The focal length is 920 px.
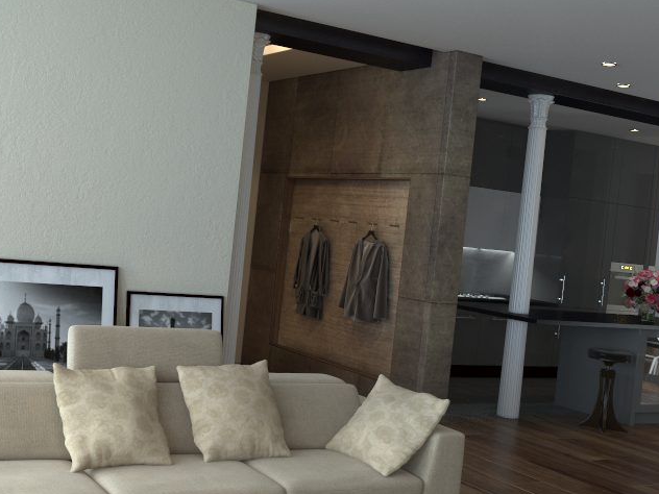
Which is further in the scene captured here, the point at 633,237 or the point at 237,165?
the point at 633,237

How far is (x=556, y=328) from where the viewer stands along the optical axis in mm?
11346

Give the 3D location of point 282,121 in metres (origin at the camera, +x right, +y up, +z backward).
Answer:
(-0.49, 1.28, -9.40)

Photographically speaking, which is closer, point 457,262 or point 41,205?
point 41,205

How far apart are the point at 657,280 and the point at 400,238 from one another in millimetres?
3009

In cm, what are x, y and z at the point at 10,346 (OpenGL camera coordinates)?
(-190, -60, -540)

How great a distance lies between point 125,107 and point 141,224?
756 millimetres

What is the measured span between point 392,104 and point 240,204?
6.09ft

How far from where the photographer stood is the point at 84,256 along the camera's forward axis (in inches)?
225

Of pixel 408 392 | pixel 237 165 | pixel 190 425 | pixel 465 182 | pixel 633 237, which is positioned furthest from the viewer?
pixel 633 237

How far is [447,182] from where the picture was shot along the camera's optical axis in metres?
7.30

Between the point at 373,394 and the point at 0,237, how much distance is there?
95.1 inches

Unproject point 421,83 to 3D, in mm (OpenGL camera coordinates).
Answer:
(745, 1327, -7579)

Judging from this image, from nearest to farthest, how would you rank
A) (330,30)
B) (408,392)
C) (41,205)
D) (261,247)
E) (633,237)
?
(408,392)
(41,205)
(330,30)
(261,247)
(633,237)

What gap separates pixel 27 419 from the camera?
3953 mm

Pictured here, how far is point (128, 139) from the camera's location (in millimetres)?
5824

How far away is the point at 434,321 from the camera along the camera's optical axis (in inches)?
288

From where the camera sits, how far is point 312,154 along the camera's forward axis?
888 centimetres

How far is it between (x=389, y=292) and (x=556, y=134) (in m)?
4.63

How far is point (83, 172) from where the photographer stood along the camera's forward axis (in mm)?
5676

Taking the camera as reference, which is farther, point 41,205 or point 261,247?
point 261,247

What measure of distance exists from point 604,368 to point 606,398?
704 mm

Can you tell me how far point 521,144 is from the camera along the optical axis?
11396 millimetres
